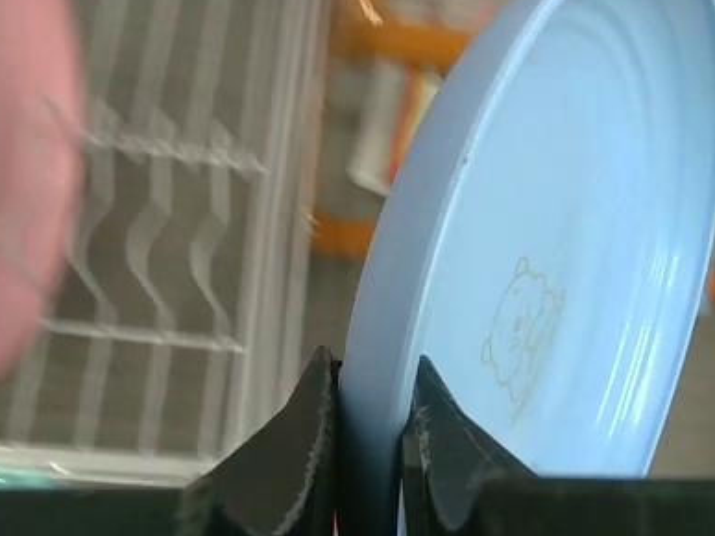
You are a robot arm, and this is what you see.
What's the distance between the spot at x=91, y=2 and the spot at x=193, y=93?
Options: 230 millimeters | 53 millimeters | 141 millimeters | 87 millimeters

87 millimeters

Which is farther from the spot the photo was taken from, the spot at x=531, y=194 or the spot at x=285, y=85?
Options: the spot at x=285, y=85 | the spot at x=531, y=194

the spot at x=285, y=85

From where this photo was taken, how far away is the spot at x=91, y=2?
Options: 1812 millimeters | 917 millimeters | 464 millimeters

464 millimeters

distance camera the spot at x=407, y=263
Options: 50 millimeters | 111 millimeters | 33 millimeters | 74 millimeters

111 millimeters

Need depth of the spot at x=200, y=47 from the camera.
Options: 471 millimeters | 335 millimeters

471 millimeters

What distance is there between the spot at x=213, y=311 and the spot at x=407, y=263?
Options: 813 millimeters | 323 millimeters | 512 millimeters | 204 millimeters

323 millimeters

